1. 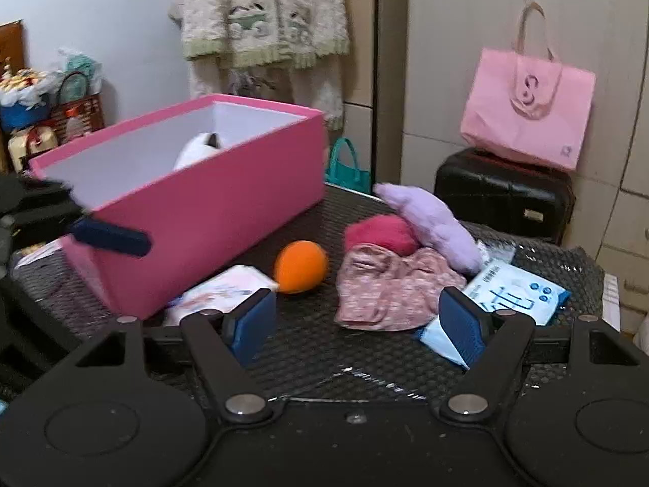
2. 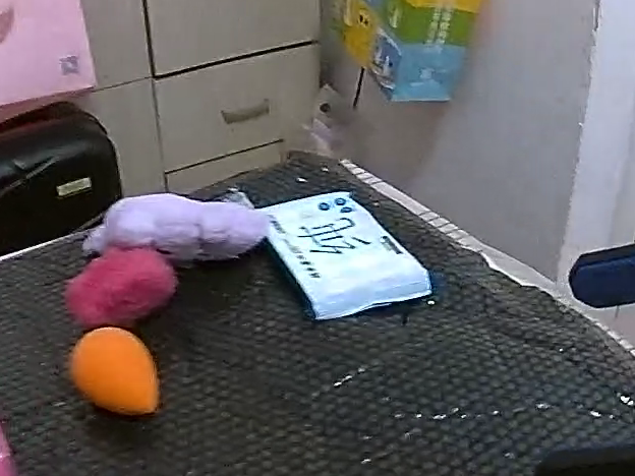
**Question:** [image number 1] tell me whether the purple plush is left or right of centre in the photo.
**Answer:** Right

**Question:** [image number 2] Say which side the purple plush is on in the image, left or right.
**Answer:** Left

